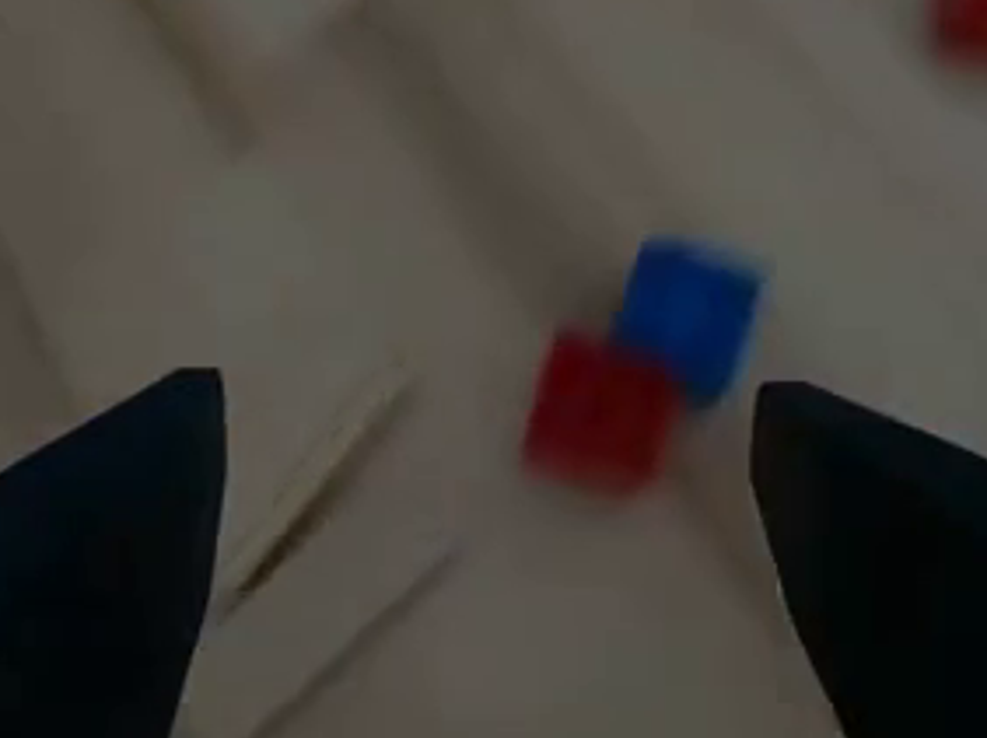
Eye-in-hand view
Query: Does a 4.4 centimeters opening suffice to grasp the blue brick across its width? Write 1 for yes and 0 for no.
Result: 1
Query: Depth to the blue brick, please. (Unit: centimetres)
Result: 29
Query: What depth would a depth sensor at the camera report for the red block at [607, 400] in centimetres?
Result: 28
